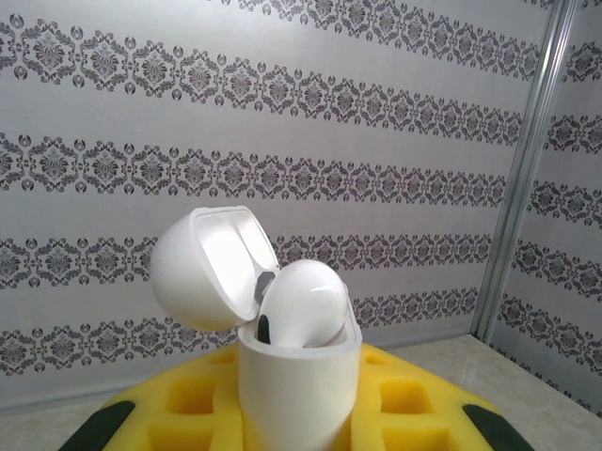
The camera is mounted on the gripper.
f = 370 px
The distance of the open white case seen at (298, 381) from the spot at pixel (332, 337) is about 1.2 cm.
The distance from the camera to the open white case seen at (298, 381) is 6.1 cm.
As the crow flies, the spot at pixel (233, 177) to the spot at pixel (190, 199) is 7.4 cm.
